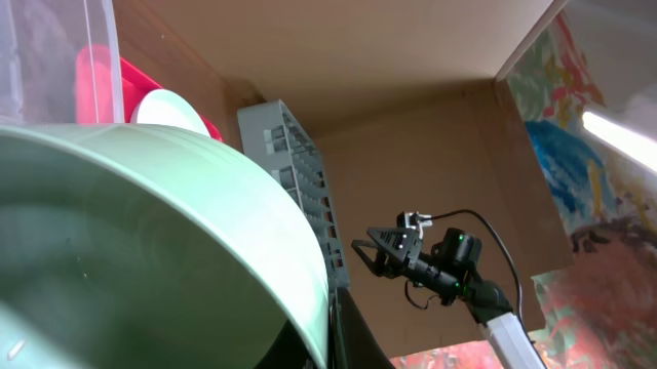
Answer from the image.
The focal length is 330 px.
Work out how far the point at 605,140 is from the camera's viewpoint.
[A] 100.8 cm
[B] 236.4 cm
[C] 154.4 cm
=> [C]
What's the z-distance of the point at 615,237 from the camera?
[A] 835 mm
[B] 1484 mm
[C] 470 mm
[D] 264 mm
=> [B]
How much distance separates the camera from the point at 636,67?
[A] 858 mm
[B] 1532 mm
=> [B]
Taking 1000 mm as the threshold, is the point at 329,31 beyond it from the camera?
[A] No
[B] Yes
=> [A]
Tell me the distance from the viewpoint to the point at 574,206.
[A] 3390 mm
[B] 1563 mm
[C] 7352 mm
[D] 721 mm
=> [B]
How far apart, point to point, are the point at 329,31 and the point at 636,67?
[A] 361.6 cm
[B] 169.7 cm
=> [B]
